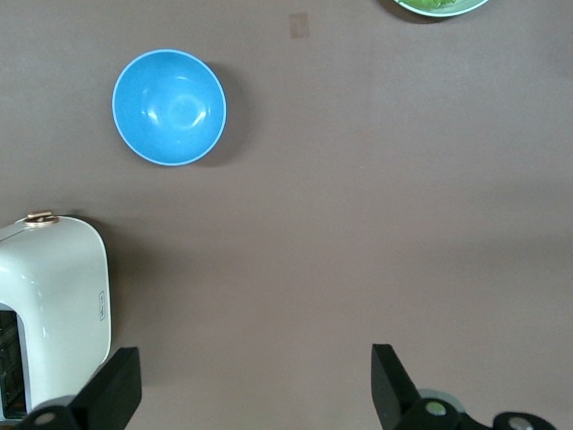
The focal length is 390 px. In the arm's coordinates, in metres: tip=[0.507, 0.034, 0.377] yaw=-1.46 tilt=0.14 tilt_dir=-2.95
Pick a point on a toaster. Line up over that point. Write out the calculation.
Toaster: pixel (33, 276)
Spot straight below the gripper: (271, 188)
Offset right in the picture ~ -0.244 m
Offset up in the picture ~ -0.058 m
Picture right, in the arm's axes = (cos(yaw), sin(yaw)) = (cos(-1.46), sin(-1.46)) = (0.111, -0.994)
Picture up, in the arm's axes = (-sin(yaw), cos(yaw)) = (0.994, 0.111)
Move = offset right * picture right + offset up * picture up = -0.244 * (0.111, -0.994) + (-0.058) * (0.994, 0.111) = (-0.085, 0.236) m
Goal = tip + move = (0.507, 0.034) + (-0.085, 0.236) = (0.422, 0.270) m
Length of the move = sqrt((-0.085)**2 + 0.236**2) = 0.251 m
Lined up already (within 0.02 m)? 0.251 >= 0.02, so no
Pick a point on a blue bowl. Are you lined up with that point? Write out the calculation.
Blue bowl: pixel (168, 102)
Spot straight below the gripper: (271, 188)
Offset right in the picture ~ -0.131 m
Offset up in the picture ~ 0.116 m
Picture right, in the arm's axes = (cos(yaw), sin(yaw)) = (cos(-1.46), sin(-1.46)) = (0.111, -0.994)
Picture up, in the arm's axes = (-sin(yaw), cos(yaw)) = (0.994, 0.111)
Move = offset right * picture right + offset up * picture up = -0.131 * (0.111, -0.994) + 0.116 * (0.994, 0.111) = (0.101, 0.143) m
Goal = tip + move = (0.507, 0.034) + (0.101, 0.143) = (0.608, 0.177) m
Length of the move = sqrt(0.101**2 + 0.143**2) = 0.175 m
Lined up (within 0.02 m)? 0.175 >= 0.02, so no
